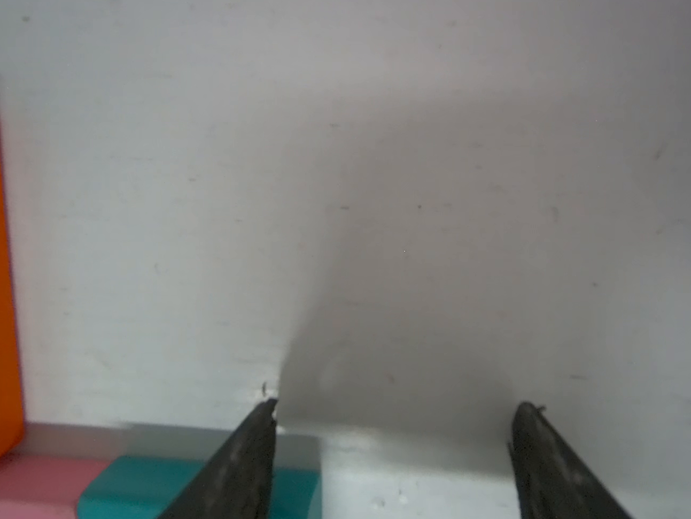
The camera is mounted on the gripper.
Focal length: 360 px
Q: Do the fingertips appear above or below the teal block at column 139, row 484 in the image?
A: above
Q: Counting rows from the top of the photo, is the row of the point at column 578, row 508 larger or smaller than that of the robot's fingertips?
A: larger
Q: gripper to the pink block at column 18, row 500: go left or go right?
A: left
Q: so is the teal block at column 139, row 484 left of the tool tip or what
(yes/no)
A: yes
